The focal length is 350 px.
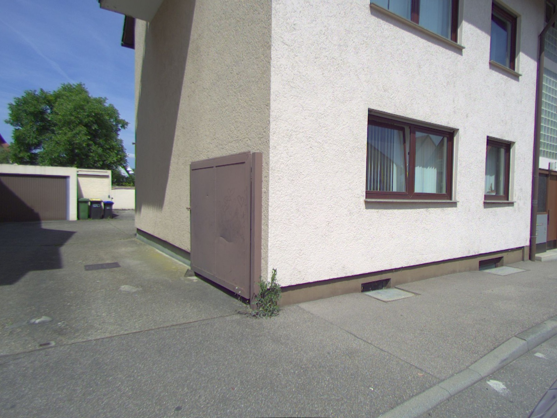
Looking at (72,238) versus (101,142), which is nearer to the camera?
(72,238)

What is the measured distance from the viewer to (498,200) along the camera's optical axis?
7092 millimetres

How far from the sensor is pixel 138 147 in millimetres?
10827

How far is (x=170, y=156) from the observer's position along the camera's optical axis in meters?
7.87

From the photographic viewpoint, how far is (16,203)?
54.7 ft

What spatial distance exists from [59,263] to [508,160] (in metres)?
10.0

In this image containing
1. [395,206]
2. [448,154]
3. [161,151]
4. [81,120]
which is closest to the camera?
[395,206]

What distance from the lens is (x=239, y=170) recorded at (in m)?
4.68

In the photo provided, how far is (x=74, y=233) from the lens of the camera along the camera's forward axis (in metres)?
12.8

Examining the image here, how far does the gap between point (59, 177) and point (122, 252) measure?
1154 cm

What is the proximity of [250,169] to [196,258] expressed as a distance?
7.57 feet

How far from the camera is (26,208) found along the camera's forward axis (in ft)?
55.4

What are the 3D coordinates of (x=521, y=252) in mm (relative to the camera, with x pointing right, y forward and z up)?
(5852, 8082, -996)

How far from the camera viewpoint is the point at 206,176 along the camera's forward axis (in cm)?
561

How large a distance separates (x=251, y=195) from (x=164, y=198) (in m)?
4.51

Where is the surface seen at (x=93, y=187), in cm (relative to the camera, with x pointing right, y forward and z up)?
(-999, 1919, 111)

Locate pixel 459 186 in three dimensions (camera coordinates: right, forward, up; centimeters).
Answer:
(344, 642, 42)

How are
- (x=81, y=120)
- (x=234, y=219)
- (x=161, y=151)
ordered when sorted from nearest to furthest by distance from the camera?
1. (x=234, y=219)
2. (x=161, y=151)
3. (x=81, y=120)

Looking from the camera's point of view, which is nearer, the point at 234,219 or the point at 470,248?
the point at 234,219

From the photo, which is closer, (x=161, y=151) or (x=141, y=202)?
(x=161, y=151)

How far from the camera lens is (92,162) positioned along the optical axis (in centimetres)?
3370

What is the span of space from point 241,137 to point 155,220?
517 centimetres

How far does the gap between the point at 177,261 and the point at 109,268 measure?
126 centimetres
